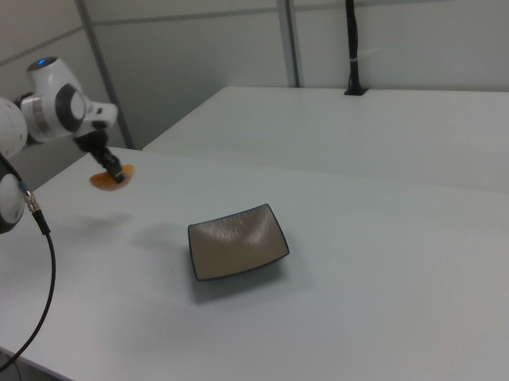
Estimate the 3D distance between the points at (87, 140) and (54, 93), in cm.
17.1
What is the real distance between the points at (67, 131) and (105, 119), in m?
0.115
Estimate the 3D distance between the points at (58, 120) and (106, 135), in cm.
20.6
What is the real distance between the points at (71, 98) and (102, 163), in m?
0.240
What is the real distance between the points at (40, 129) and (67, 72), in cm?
14.6
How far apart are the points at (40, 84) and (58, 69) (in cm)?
5.0
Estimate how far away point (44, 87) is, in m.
0.984
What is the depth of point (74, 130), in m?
1.012
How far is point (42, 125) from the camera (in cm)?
97.3
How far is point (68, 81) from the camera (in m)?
1.032
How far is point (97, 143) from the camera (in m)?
1.147
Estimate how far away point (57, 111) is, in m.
0.965
